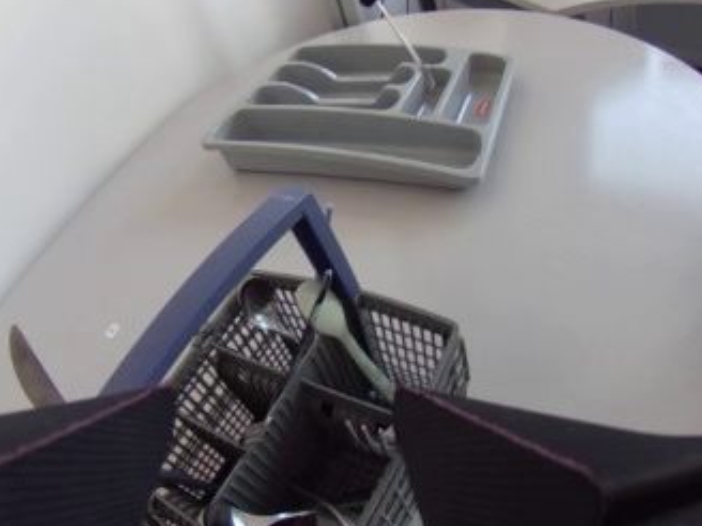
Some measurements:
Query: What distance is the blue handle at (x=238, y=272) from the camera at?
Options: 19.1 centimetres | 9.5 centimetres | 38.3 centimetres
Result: 19.1 centimetres
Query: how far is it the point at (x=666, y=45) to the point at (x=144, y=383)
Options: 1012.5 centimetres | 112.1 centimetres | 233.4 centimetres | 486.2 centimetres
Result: 233.4 centimetres
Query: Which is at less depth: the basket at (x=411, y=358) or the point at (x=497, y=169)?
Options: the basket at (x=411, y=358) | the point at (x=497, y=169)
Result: the basket at (x=411, y=358)
